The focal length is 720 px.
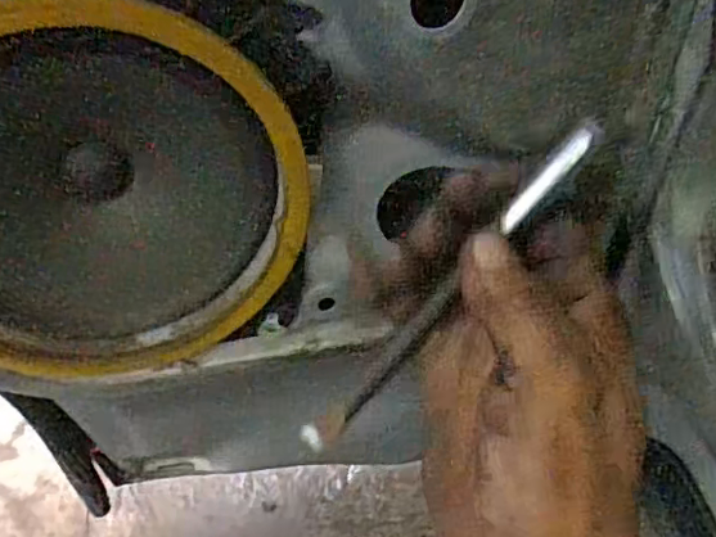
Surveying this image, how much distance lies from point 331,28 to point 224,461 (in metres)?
0.332

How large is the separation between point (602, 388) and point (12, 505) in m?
0.948

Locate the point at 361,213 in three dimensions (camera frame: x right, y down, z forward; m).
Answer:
(0.002, -0.025, 0.334)

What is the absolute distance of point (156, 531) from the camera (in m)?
0.934

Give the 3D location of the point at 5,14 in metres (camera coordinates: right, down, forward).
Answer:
(-0.106, -0.076, 0.216)

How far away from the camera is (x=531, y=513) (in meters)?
0.207

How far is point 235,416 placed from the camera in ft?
1.610

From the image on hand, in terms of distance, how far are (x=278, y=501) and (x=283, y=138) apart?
0.786 meters

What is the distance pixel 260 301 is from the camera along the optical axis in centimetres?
31.0

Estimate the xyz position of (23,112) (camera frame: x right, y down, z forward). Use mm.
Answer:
(-122, -57, 262)

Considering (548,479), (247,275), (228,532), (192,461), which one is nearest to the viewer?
(548,479)

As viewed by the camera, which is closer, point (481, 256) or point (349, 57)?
point (481, 256)

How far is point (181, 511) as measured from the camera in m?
0.950

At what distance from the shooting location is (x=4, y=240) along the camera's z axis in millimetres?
284

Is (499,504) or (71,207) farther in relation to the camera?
(71,207)

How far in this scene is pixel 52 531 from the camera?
921 mm

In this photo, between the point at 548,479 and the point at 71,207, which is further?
the point at 71,207

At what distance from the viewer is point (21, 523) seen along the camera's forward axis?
92.7 cm

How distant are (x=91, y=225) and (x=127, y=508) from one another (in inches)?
29.79

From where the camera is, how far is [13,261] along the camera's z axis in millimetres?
290

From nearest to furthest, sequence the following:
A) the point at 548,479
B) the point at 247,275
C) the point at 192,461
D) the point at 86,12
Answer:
1. the point at 548,479
2. the point at 86,12
3. the point at 247,275
4. the point at 192,461

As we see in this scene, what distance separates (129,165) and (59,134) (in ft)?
0.094
